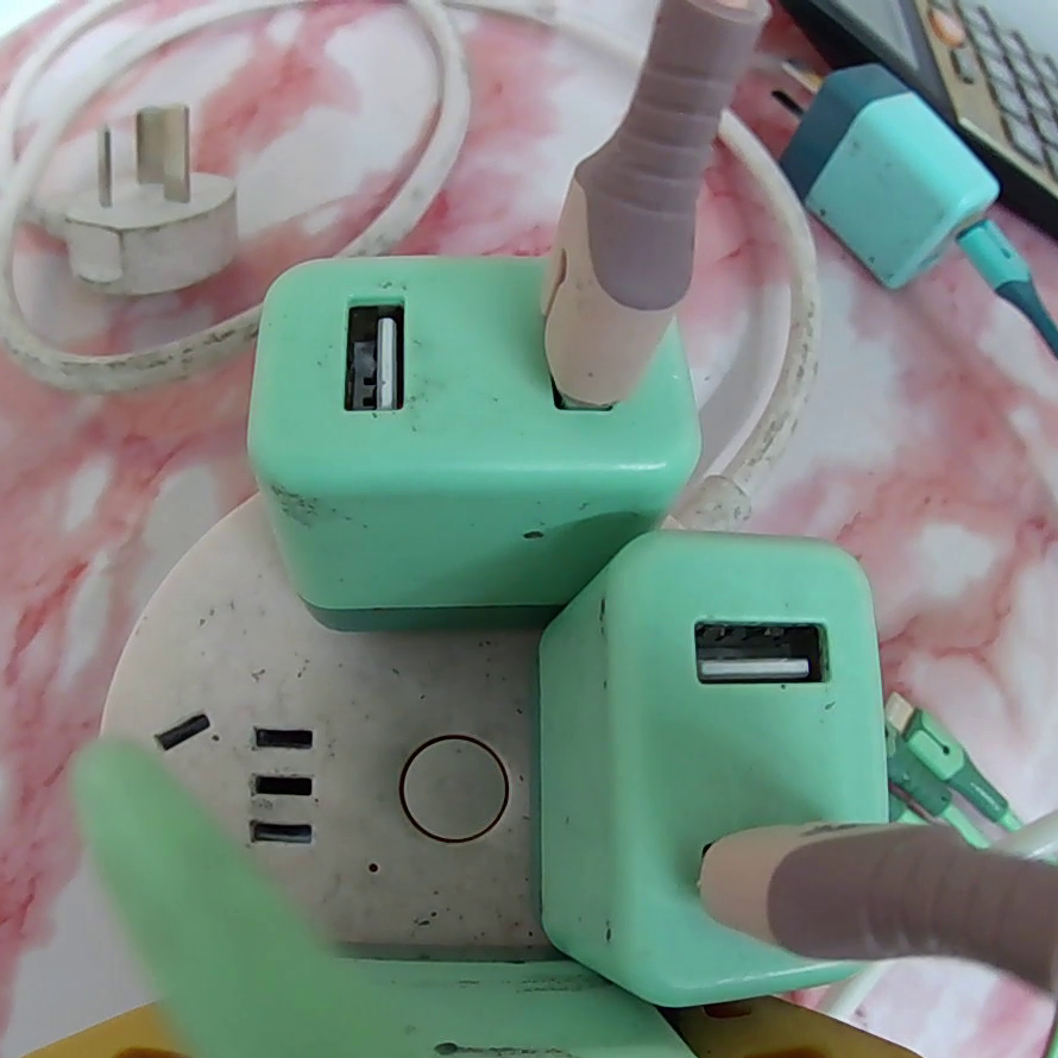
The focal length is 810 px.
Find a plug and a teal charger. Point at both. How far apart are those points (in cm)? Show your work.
Plug: pixel (873, 162), depth ≈ 13.9 cm
Teal charger: pixel (429, 479), depth ≈ 6.6 cm
Gap across the image ≈ 13.1 cm
Depth gap = 13.9 - 6.6 = 7.3 cm
Total distance = √(gap across the image² + depth gap²) = √(13.1² + 7.3²) = 15.0 cm
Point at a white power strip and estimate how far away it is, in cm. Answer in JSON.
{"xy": [366, 762], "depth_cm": 10.4}
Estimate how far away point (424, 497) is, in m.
0.067
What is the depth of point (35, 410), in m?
0.146
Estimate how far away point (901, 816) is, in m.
0.129
